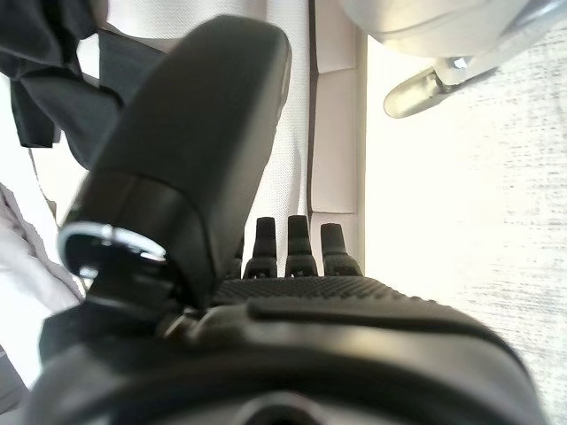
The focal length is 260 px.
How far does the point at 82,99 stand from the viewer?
372 millimetres

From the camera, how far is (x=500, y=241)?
0.492m

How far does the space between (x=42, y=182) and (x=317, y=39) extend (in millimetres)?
593

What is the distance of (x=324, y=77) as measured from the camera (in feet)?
1.470

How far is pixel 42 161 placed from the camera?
52.8 cm

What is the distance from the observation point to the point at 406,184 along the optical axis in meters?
0.553

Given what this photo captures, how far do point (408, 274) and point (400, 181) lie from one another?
0.686 ft

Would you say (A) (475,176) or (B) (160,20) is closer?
(B) (160,20)

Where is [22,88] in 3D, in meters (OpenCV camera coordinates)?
(-0.388, -0.196, 0.429)

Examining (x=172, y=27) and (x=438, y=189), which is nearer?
(x=172, y=27)

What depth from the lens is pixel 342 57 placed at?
440 mm

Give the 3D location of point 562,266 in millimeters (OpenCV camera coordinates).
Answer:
(519, 99, 452)

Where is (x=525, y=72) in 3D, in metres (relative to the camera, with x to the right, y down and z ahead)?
(0.416, -0.218, 0.414)

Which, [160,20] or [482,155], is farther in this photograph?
[482,155]

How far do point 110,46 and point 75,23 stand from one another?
4.6cm

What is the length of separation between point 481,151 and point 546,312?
0.323m

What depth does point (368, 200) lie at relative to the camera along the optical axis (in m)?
0.601

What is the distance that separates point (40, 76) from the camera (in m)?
0.382

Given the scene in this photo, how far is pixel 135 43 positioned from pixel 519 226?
67.3cm

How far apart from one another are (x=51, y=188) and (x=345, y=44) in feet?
2.009

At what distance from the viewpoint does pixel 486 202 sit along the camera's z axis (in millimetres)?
488
